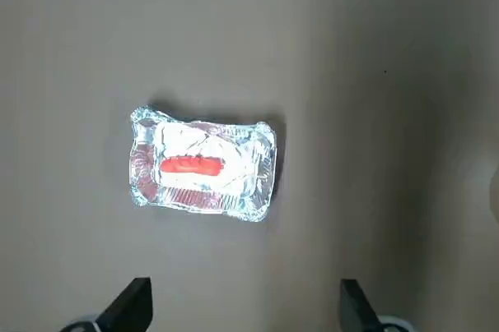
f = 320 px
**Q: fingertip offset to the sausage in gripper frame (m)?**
left by 0.118 / up by 0.030 / forward by 0.365

